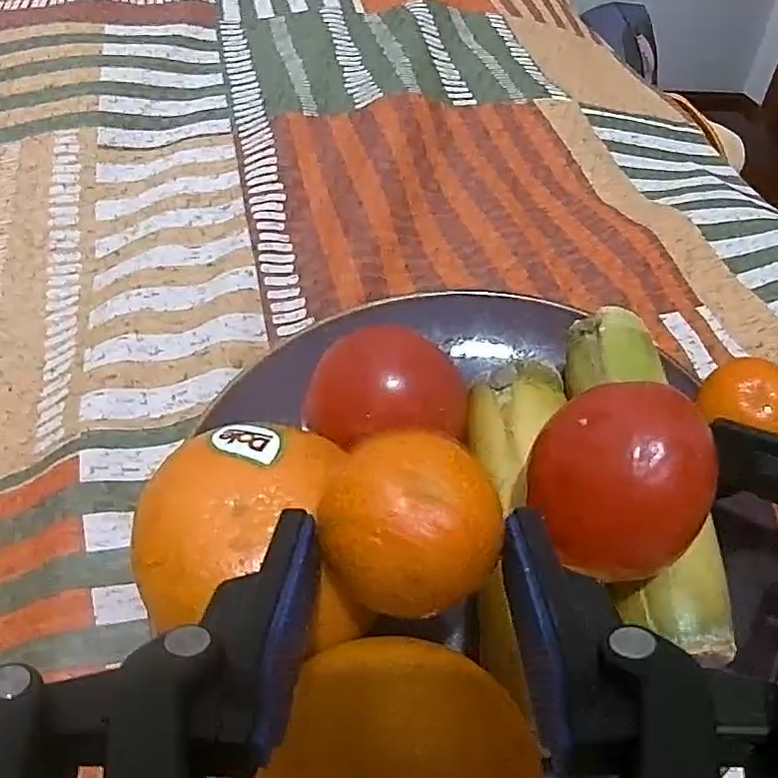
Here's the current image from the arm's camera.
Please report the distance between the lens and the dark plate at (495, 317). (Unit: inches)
about 8.8 in

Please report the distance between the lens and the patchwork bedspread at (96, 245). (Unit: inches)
about 10.0 in

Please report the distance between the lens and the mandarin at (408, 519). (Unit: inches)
about 4.0 in

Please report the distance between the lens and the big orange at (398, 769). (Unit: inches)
about 3.6 in

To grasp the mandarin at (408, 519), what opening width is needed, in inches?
about 1.3 in

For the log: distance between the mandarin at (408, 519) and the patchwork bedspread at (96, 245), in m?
about 0.229 m

